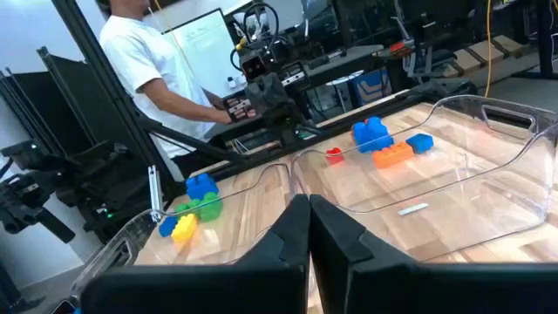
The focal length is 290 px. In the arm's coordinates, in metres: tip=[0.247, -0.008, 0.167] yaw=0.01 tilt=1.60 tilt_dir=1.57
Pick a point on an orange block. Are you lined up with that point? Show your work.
Orange block: pixel (398, 153)
Going straight down, the gripper lands: below the picture
Gap right in the picture ≈ 0.145 m
Gap up in the picture ≈ 0.387 m
Picture right, in the arm's axes = (cos(yaw), sin(yaw)) = (cos(0.01), sin(0.01)) = (1.000, 0.010)
Picture up, in the arm's axes = (-sin(yaw), cos(yaw)) = (-0.010, 1.000)
Move = gap right × picture right + gap up × picture up = 0.145 × (1.000, 0.010) + 0.387 × (-0.010, 1.000) = (0.141, 0.388) m
Target = tip + move = (0.247, -0.008) + (0.141, 0.388) = (0.388, 0.380) m
Distance to move = √(0.141² + 0.388²) = 0.413 m
Lined up (within 0.02 m)? 0.413 ≥ 0.02, so no
